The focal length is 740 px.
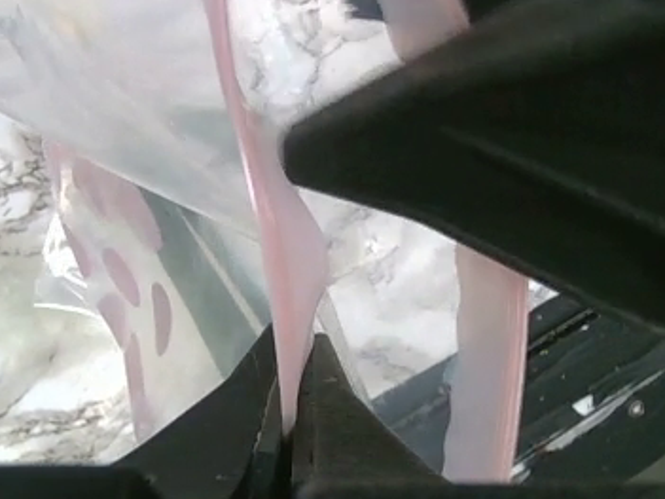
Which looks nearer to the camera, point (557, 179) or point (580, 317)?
point (557, 179)

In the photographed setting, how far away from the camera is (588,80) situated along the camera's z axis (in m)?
0.105

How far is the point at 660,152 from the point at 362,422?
0.061 meters

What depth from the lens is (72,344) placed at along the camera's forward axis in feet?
1.301

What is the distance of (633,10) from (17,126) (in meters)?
0.354

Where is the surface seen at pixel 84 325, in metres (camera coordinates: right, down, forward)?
(-0.134, 0.041, 0.398)

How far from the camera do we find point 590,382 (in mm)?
517

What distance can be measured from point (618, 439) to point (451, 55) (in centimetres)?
48.2

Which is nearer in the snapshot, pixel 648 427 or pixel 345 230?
pixel 345 230

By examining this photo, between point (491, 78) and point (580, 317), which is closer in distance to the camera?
point (491, 78)

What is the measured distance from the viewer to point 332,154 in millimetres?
133

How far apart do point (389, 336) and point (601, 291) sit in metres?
0.338

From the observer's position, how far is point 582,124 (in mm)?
112

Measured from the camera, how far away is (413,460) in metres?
0.083

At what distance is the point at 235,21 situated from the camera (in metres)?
0.413

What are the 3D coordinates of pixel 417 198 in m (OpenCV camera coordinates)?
(0.015, -0.009, 0.135)

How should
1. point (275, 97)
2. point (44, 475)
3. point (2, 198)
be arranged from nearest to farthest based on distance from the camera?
point (44, 475) → point (2, 198) → point (275, 97)

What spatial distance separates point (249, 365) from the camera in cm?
11.8

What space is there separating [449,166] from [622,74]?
0.107 ft

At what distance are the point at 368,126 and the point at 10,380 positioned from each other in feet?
1.075

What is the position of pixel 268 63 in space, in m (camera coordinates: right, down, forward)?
(-0.037, -0.105, 0.422)

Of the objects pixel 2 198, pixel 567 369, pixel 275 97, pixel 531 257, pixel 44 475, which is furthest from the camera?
pixel 567 369

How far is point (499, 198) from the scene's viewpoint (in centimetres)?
12.9
